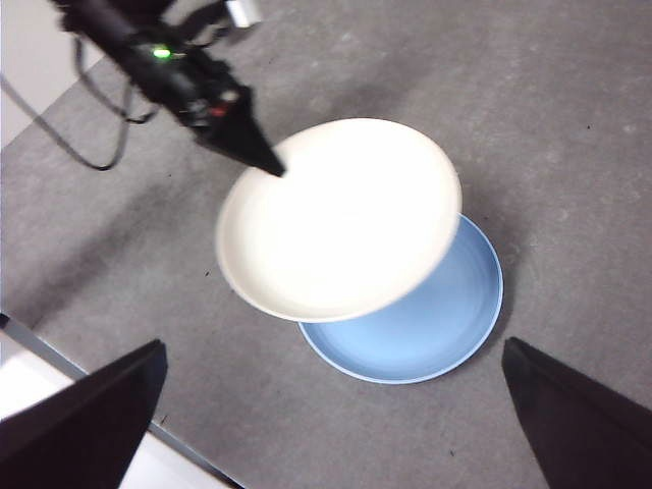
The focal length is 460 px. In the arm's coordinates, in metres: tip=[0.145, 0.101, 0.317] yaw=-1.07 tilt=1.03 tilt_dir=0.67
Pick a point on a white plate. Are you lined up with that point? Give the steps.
White plate: pixel (329, 241)
Going straight down, the gripper lands: below the image
Gap right in the image ≈ -0.057 m
Gap up in the image ≈ 0.183 m
Image right, in the arm's axes = (cos(yaw), sin(yaw)) = (cos(-1.07), sin(-1.07)) = (0.480, -0.877)
Image up, in the arm's axes = (-sin(yaw), cos(yaw)) = (0.877, 0.480)
Move = gap right * image right + gap up * image up = -0.057 * (0.480, -0.877) + 0.183 * (0.877, 0.480) = (0.133, 0.138) m
Target = tip + move = (0.145, 0.101) + (0.133, 0.138) = (0.278, 0.239) m
Length of the move = sqrt(0.133^2 + 0.138^2) = 0.192 m
Lined up (within 0.02 m)? 0.192 >= 0.02, so no
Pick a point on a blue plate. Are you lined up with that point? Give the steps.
Blue plate: pixel (418, 338)
Going straight down, the gripper lands: below the image
Gap right in the image ≈ 0.002 m
Gap up in the image ≈ 0.133 m
Image right, in the arm's axes = (cos(yaw), sin(yaw)) = (cos(-1.07), sin(-1.07)) = (0.480, -0.877)
Image up, in the arm's axes = (-sin(yaw), cos(yaw)) = (0.877, 0.480)
Move = gap right * image right + gap up * image up = 0.002 * (0.480, -0.877) + 0.133 * (0.877, 0.480) = (0.118, 0.062) m
Target = tip + move = (0.145, 0.101) + (0.118, 0.062) = (0.263, 0.163) m
Length of the move = sqrt(0.118^2 + 0.062^2) = 0.133 m
Lined up (within 0.02 m)? 0.133 >= 0.02, so no
